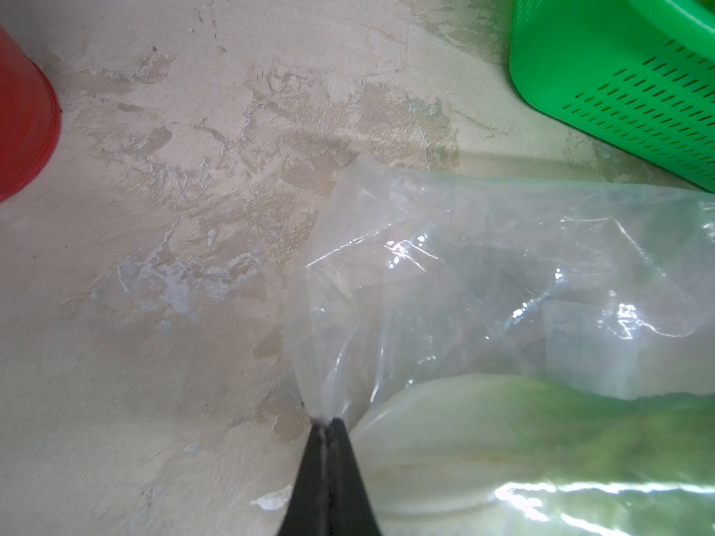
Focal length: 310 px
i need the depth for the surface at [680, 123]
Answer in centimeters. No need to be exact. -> 22 centimeters.
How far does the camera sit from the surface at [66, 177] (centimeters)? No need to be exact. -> 14 centimeters.
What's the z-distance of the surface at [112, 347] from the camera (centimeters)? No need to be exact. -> 13 centimeters.
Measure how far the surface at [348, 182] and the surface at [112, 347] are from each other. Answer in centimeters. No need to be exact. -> 14 centimeters.
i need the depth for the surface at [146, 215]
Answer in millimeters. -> 146 millimeters.
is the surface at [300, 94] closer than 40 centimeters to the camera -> Yes.
